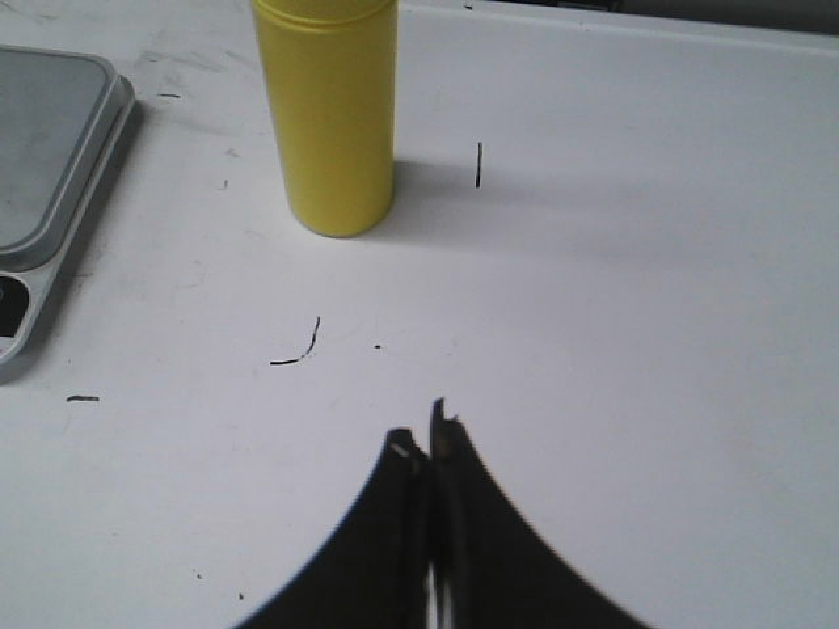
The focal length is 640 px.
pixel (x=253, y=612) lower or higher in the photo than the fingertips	Lower.
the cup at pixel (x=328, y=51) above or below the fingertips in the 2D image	Above.
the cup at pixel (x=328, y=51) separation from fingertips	8 inches.
